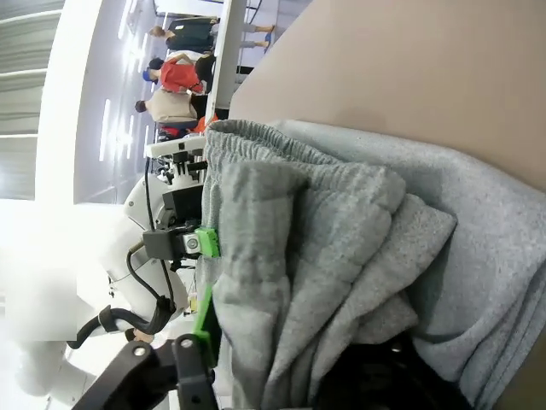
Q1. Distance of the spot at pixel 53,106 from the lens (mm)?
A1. Approximately 3230 millimetres.

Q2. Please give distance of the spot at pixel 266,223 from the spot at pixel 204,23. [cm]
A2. About 464.9 centimetres apart.

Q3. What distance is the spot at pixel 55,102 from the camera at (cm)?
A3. The depth is 322.5 centimetres.

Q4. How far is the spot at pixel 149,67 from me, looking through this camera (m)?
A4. I'd estimate 3.474 metres.

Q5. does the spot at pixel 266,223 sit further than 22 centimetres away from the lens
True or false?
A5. False.

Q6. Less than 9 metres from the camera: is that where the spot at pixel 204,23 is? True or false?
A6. True.

